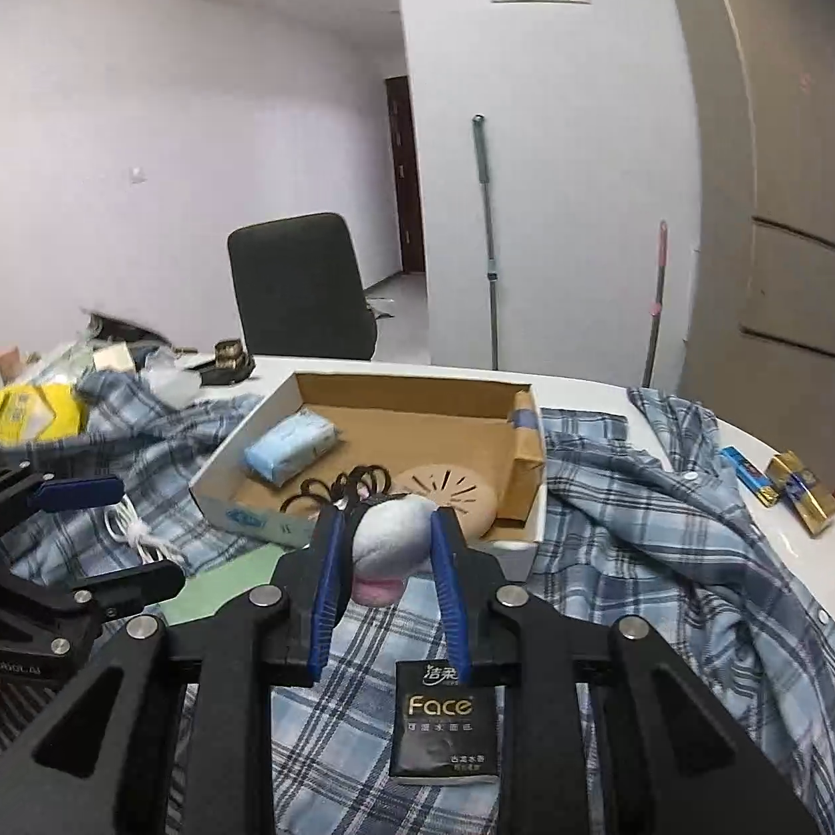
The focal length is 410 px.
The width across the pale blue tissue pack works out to 5cm.
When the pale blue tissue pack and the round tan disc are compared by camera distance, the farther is the pale blue tissue pack.
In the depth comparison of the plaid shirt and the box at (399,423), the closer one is the plaid shirt.
